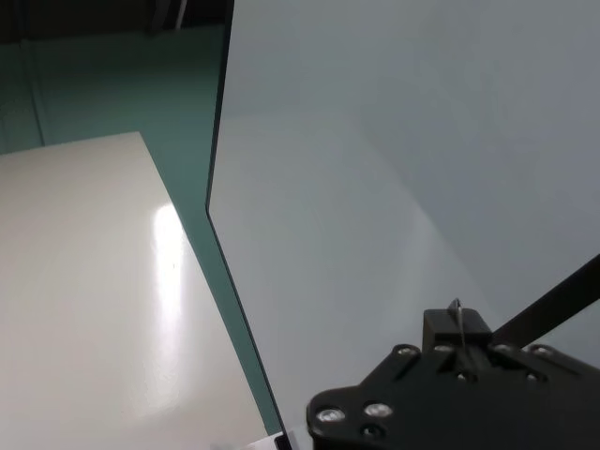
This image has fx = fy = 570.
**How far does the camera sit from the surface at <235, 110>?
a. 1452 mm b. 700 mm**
b

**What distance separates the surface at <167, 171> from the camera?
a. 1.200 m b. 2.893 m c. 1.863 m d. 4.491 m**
c

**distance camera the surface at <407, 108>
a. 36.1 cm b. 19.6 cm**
a

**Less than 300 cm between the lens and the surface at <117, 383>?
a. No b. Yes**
b

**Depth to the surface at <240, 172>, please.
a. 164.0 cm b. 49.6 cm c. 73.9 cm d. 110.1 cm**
c

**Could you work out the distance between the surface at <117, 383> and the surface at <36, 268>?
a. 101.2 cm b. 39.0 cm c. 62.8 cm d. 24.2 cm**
b

